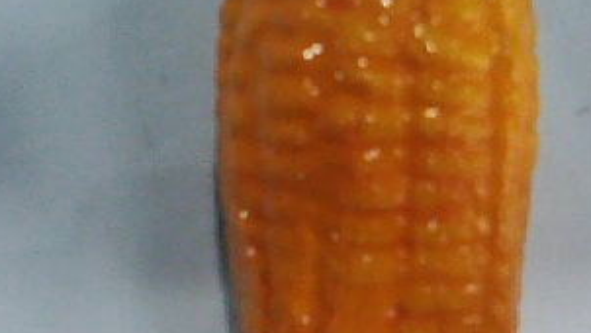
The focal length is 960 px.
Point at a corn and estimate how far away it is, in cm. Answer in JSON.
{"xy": [380, 73], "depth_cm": 11.1}
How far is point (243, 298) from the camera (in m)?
0.13
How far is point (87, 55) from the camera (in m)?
0.15
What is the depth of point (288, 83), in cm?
11.3
